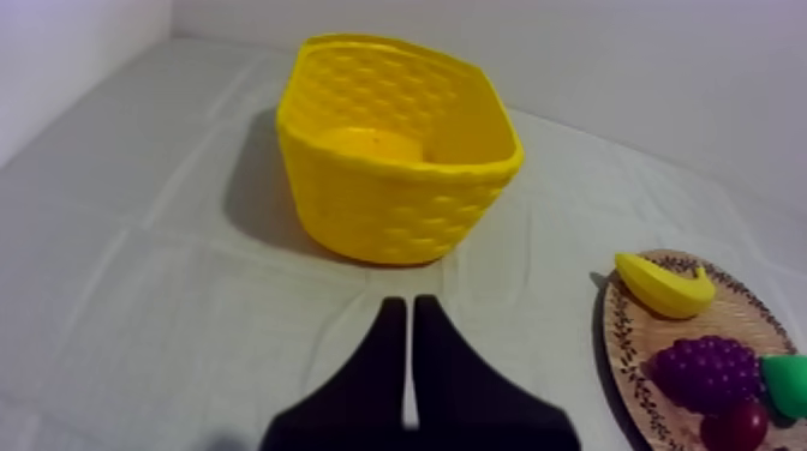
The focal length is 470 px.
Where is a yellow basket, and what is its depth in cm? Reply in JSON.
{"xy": [401, 148], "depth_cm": 51.9}
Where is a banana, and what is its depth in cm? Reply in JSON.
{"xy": [679, 296], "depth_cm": 39.3}
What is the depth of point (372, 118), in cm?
51.6
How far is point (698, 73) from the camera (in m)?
0.619
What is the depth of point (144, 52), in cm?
59.8
